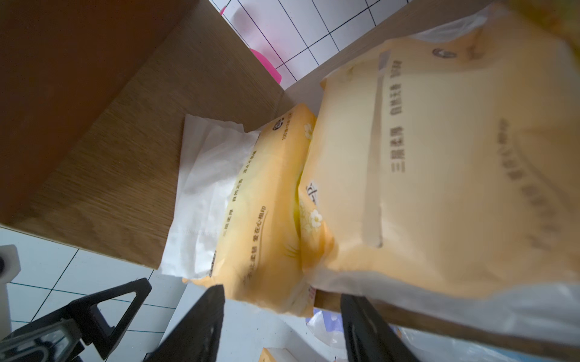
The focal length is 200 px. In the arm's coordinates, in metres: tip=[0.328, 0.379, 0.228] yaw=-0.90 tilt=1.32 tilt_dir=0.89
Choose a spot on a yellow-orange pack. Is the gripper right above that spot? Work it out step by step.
Yellow-orange pack: at (266, 203)
Where the gripper would land: (285, 296)
Offset right in the image ≈ 0.003 m
Offset up in the image ≈ 0.039 m
Image right, in the arm's axes = (cos(yaw), sin(yaw)) = (cos(-0.90), sin(-0.90)) = (0.622, -0.783)
Image up, in the arm's axes = (-sin(yaw), cos(yaw)) = (0.783, 0.622)
Move = offset right * image right + offset up * image up = 0.003 * (0.622, -0.783) + 0.039 * (0.783, 0.622) = (0.032, 0.022) m
Target = tip + move = (0.328, 0.379) + (0.032, 0.022) = (0.360, 0.401) m
Distance to move = sqrt(0.032^2 + 0.022^2) = 0.039 m
Lined up (within 0.02 m)? 0.039 >= 0.02, so no
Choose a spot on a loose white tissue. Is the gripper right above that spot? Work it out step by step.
Loose white tissue: at (207, 175)
Where the gripper would land: (285, 296)
Offset right in the image ≈ -0.049 m
Offset up in the image ≈ 0.081 m
Image right, in the arm's axes = (cos(yaw), sin(yaw)) = (cos(-0.90), sin(-0.90)) = (0.622, -0.783)
Image up, in the arm's axes = (-sin(yaw), cos(yaw)) = (0.783, 0.622)
Move = offset right * image right + offset up * image up = -0.049 * (0.622, -0.783) + 0.081 * (0.783, 0.622) = (0.033, 0.089) m
Target = tip + move = (0.328, 0.379) + (0.033, 0.089) = (0.361, 0.468) m
Distance to move = sqrt(0.033^2 + 0.089^2) = 0.095 m
Lined up (within 0.02 m)? 0.095 >= 0.02, so no
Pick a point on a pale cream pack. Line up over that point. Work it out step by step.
Pale cream pack: at (439, 156)
Where the gripper would land: (285, 296)
Offset right in the image ≈ 0.077 m
Offset up in the image ≈ 0.018 m
Image right, in the arm's axes = (cos(yaw), sin(yaw)) = (cos(-0.90), sin(-0.90)) = (0.622, -0.783)
Image up, in the arm's axes = (-sin(yaw), cos(yaw)) = (0.783, 0.622)
Move = offset right * image right + offset up * image up = 0.077 * (0.622, -0.783) + 0.018 * (0.783, 0.622) = (0.062, -0.049) m
Target = tip + move = (0.328, 0.379) + (0.062, -0.049) = (0.390, 0.330) m
Distance to move = sqrt(0.062^2 + (-0.049)^2) = 0.079 m
Lined up already (within 0.02 m)? 0.079 >= 0.02, so no
